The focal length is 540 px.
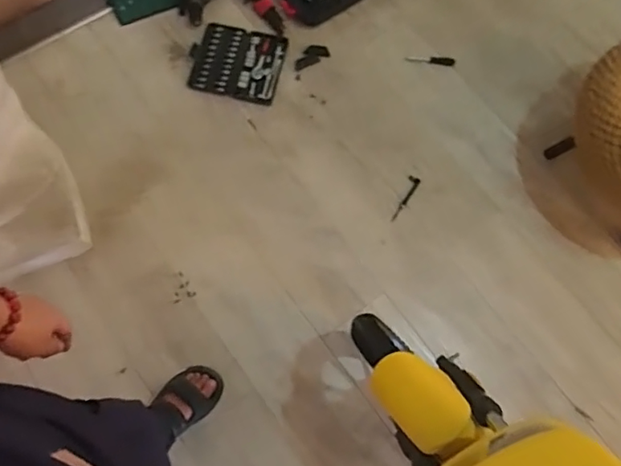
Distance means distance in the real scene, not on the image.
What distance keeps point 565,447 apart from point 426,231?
0.81 m

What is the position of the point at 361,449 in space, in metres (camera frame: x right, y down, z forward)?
(0.117, 0.493, 1.238)

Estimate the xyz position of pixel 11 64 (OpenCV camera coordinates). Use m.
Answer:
(-0.766, -0.431, 1.393)

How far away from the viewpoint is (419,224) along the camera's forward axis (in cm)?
141.0

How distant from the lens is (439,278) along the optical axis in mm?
1369

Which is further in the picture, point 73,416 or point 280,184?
point 280,184

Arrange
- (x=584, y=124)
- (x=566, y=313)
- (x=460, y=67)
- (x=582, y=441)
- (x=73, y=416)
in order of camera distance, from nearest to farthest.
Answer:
(x=73, y=416)
(x=582, y=441)
(x=584, y=124)
(x=566, y=313)
(x=460, y=67)

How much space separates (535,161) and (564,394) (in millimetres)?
606

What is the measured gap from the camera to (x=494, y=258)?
1.39m

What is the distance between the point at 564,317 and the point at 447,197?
41.7 centimetres

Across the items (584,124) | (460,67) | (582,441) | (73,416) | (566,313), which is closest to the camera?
(73,416)

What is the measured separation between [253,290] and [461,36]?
3.077 ft

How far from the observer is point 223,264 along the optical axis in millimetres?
1361

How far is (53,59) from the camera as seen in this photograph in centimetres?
141.9

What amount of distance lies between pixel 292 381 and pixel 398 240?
43.8 centimetres

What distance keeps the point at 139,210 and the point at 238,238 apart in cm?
25.7

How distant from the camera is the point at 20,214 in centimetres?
127.6

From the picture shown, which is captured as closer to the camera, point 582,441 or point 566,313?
point 582,441

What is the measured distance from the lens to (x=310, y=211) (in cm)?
141.0

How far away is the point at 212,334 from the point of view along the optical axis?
1.31 m

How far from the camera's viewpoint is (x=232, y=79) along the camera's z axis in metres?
1.49

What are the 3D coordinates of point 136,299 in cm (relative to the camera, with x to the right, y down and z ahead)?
(-41.8, 16.0, 130.9)
